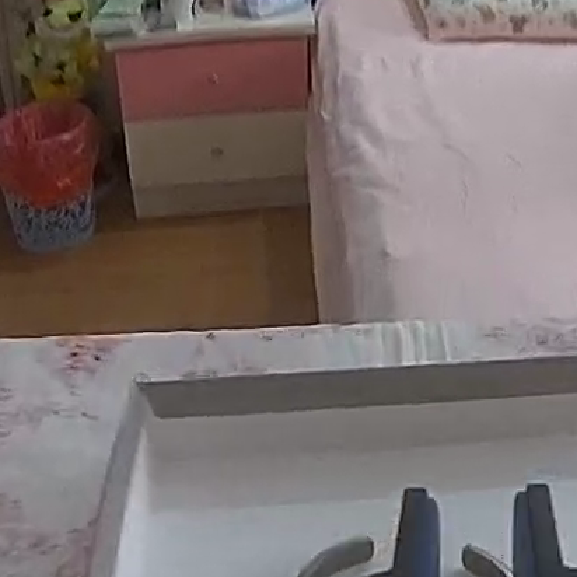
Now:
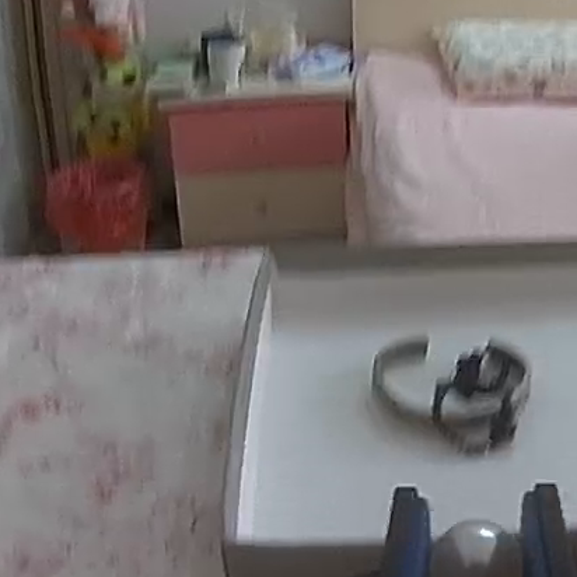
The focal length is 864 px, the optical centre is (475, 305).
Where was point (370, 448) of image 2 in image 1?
out of view
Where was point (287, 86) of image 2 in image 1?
[244, 22]
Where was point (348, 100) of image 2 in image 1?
[309, 36]
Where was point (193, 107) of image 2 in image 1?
[143, 46]
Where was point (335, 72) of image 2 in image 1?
[296, 6]
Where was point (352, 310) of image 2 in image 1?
[263, 467]
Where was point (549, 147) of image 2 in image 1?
[529, 95]
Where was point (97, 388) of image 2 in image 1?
out of view
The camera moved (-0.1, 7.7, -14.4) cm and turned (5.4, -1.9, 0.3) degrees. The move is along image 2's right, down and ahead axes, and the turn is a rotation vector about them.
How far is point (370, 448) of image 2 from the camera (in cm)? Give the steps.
In image 1: out of view, so can't triangulate
Depth ~ 32.9 cm
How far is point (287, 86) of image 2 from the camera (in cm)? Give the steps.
In image 1: (244, 22)
Lens distortion: too large to triangulate
Depth ~ 199.0 cm
